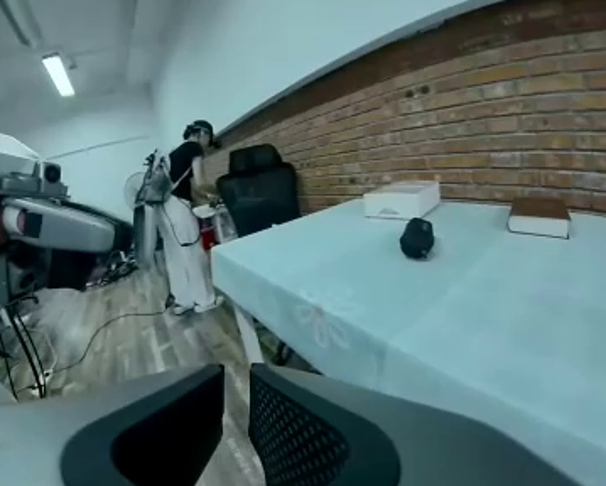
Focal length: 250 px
The camera's distance to the spot at pixel (105, 166) is greater than its distance to the spot at pixel (4, 297) by 3.14 m.
The spot at pixel (419, 186) sits 0.89 m from the camera.
A string stretched from the spot at pixel (181, 238) to the spot at pixel (161, 292) would measure 0.99 m.
In this image, the depth of the spot at pixel (181, 238) is roughly 1.56 m.
Of the spot at pixel (248, 100) and the spot at pixel (161, 292), the lower depth value goes to the spot at pixel (248, 100).
Measured from the camera, the spot at pixel (63, 321) is 1.71 m away.
